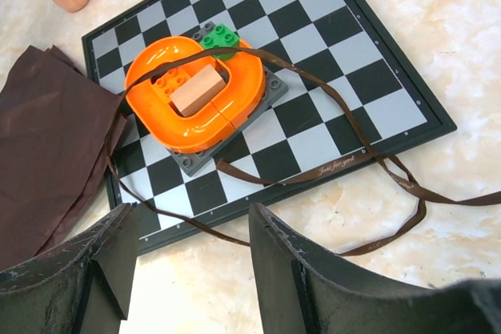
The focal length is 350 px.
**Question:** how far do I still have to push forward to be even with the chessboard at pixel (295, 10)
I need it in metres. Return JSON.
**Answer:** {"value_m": 0.273}

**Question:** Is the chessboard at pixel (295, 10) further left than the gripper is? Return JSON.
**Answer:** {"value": false}

